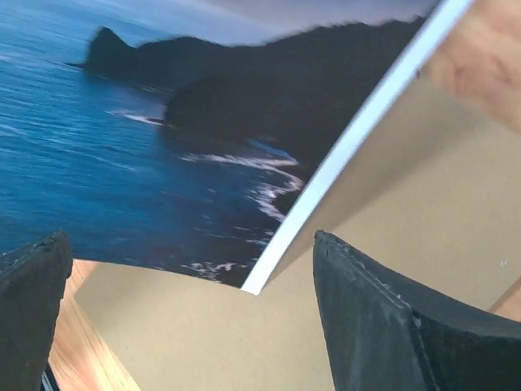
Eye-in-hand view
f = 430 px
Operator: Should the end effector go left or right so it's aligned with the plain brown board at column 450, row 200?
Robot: The plain brown board at column 450, row 200 is positioned to the gripper's right.
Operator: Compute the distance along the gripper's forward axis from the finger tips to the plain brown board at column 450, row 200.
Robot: The fingertips would come level with the plain brown board at column 450, row 200 after a forward move of 5.4 in.
